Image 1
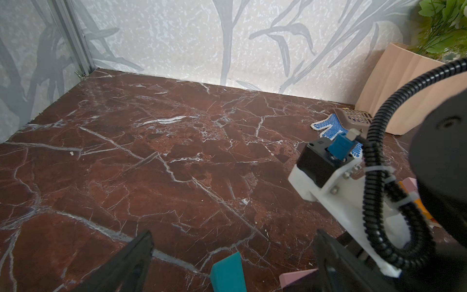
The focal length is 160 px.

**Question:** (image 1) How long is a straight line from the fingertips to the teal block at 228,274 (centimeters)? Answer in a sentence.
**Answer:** The teal block at 228,274 sits 9.5 cm from the gripper's fingertips.

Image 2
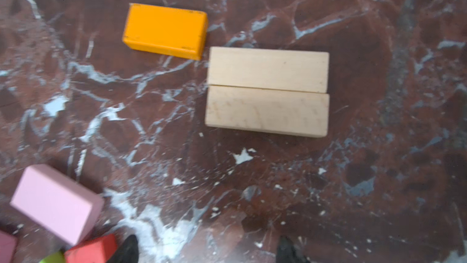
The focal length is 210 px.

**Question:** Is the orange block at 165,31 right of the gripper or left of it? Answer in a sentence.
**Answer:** The lateral correction needed for the orange block at 165,31 is to the left.

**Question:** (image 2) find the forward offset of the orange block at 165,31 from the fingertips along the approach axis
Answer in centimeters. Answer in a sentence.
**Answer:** The forward offset of the orange block at 165,31 from the gripper's fingertips along the approach axis is 10.0 cm.

